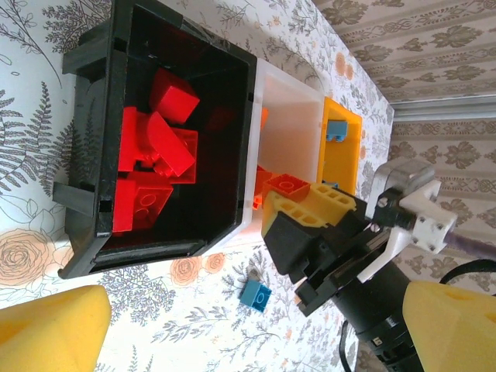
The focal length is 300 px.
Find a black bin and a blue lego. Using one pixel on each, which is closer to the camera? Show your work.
Black bin: pixel (147, 38), depth ≈ 20.4 cm
Blue lego: pixel (256, 294), depth ≈ 38.4 cm
Compare the depths: 20.4 < 38.4
Answer: black bin
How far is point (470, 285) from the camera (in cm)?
67.1
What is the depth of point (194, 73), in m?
0.266
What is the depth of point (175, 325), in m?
0.311
